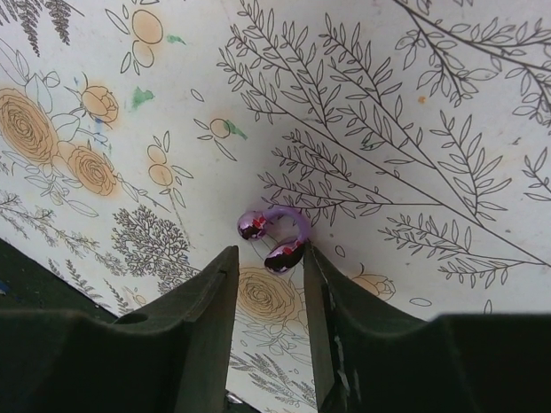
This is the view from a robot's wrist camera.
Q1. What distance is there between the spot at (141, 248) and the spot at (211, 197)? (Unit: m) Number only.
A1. 0.066

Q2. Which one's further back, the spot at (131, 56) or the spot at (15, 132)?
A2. spot at (15, 132)

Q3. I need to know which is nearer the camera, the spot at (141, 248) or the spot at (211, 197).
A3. spot at (211, 197)

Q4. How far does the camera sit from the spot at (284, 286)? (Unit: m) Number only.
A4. 0.168

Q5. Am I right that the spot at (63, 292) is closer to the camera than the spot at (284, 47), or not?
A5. No.

